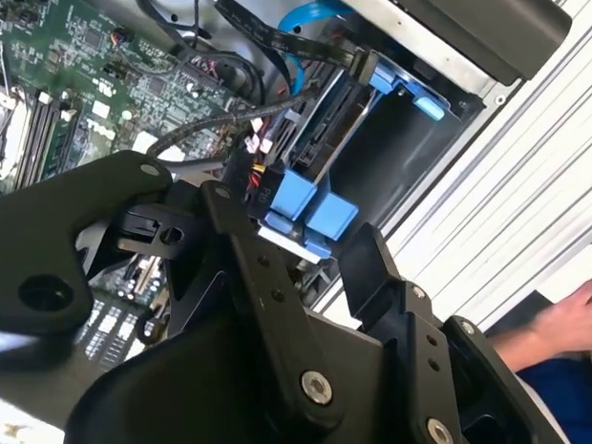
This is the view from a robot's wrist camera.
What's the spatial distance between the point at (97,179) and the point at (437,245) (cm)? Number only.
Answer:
38.6
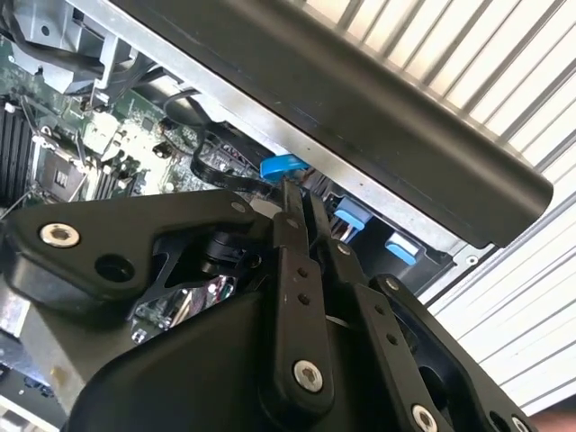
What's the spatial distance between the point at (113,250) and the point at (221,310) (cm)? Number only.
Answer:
2.6
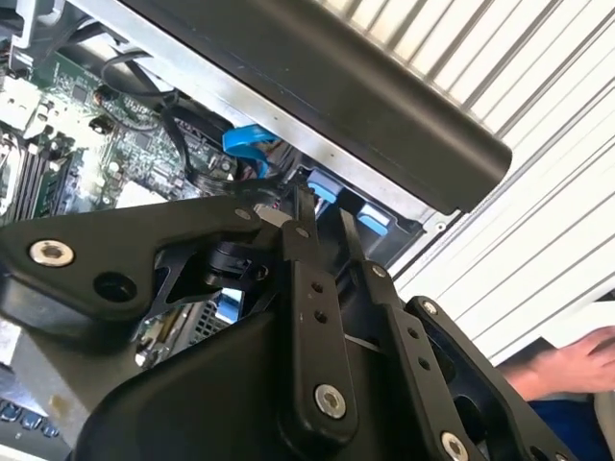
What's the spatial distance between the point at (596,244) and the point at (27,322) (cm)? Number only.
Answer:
42.9
